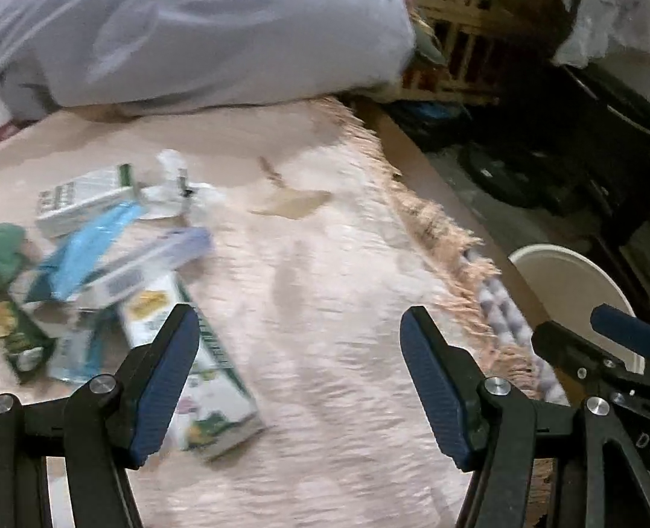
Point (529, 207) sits 1.133 m from the camera.
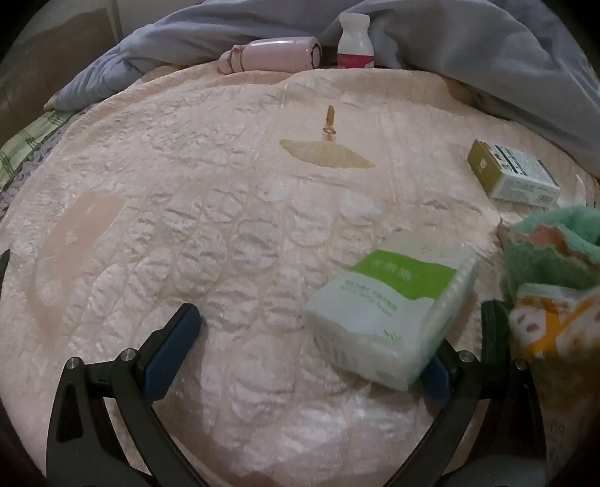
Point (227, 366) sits 0.081 m from the camera.
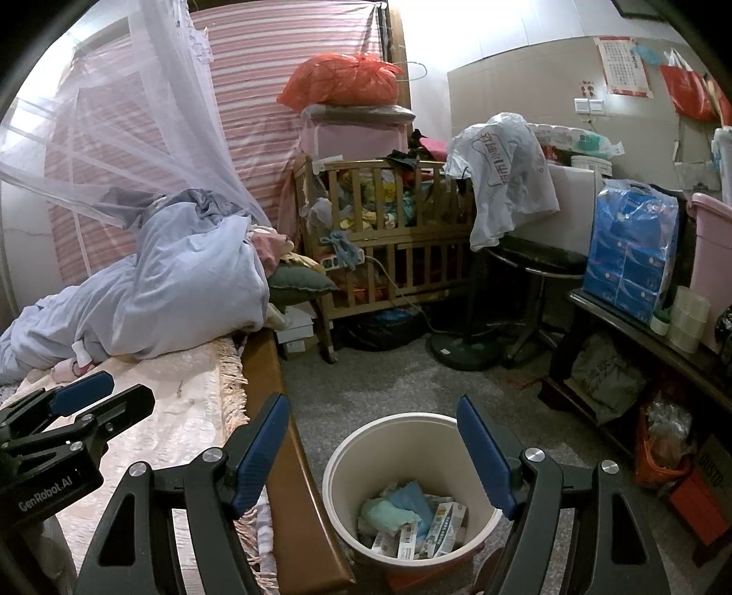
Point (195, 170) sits 0.523 m from the camera.
